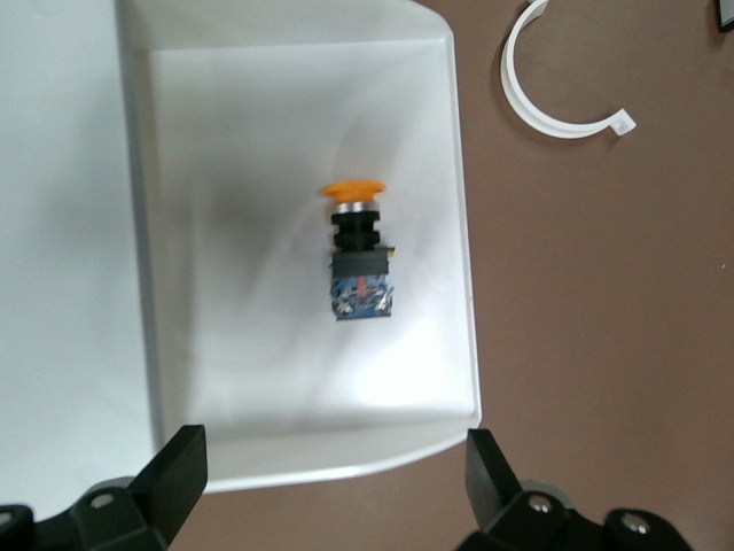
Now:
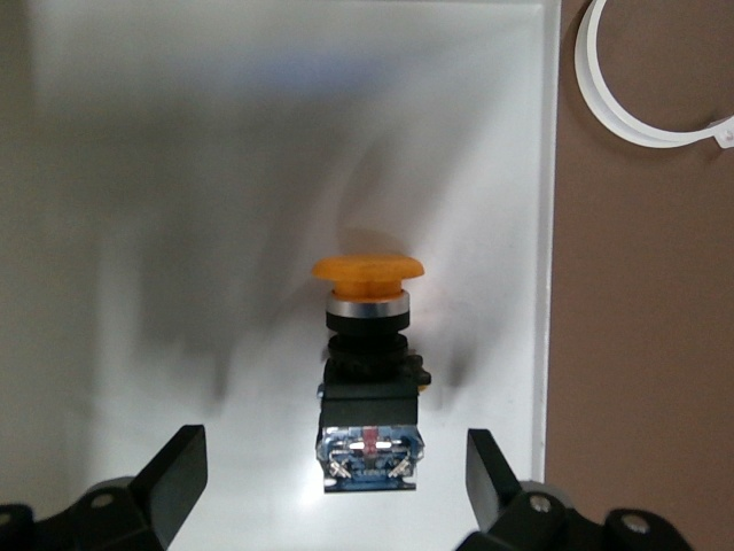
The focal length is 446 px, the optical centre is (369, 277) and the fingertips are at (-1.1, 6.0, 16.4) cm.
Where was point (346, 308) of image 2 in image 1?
[343, 207]
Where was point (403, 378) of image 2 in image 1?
[378, 248]
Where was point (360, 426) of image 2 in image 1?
[356, 277]
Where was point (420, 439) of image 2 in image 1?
[391, 284]
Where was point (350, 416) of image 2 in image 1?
[349, 271]
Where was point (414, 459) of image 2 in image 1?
[388, 297]
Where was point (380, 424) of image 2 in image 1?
[367, 275]
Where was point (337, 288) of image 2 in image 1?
[337, 198]
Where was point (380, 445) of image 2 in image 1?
[368, 289]
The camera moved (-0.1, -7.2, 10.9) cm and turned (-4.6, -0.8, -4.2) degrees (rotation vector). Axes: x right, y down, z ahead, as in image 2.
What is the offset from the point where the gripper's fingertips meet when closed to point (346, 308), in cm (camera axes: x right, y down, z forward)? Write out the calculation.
Match in image 1: (343, 207)
Lens distortion: small
With the camera's turn undone = (343, 207) rotated by (4.6, 0.8, 4.2) degrees = (355, 168)
Parallax in y = 168 - 308 = -140 px
Pixels from centre = 168 - 277 = -109 px
Depth = (focal length · move down - pixels from centre · move ahead) / parallax = (446 · (-7.2) - (-109) · 10.9) / (-140) = (-3211.2 - (-1188.1)) / (-140) = -2023.1 / (-140) = 14.5 cm
Right of the camera = (x - centre x) · depth / focal length = (346 - 369) · 14.5 / 446 = -0.7 cm
Down from the camera = (y - centre y) · depth / focal length = (308 - 277) · 14.5 / 446 = 1.0 cm
From the fingertips = (right, down, depth) - fingertips = (-0.7, 1.0, 14.5) - (-1.1, 6.0, 16.4) = (0.4, -5.0, -1.9) cm
Between the fingers? no
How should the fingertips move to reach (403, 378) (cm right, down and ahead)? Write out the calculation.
Match in image 1: (378, 248)
Lens distortion: small
With the camera's turn undone = (378, 248) rotated by (4.6, 0.8, 4.2) degrees = (388, 213)
Parallax in y = 213 - 378 = -165 px
Pixels from centre = 213 - 277 = -64 px
Depth = (focal length · move down - pixels from centre · move ahead) / parallax = (446 · (-7.2) - (-64) · 10.9) / (-165) = (-3211.2 - (-697.6)) / (-165) = -2513.6 / (-165) = 15.2 cm
Right of the camera = (x - centre x) · depth / focal length = (403 - 369) · 15.2 / 446 = 1.2 cm
Down from the camera = (y - centre y) · depth / focal length = (378 - 277) · 15.2 / 446 = 3.4 cm
From the fingertips = (right, down, depth) - fingertips = (1.2, 3.4, 15.2) - (-1.1, 6.0, 16.4) = (2.3, -2.6, -1.2) cm
Between the fingers? no
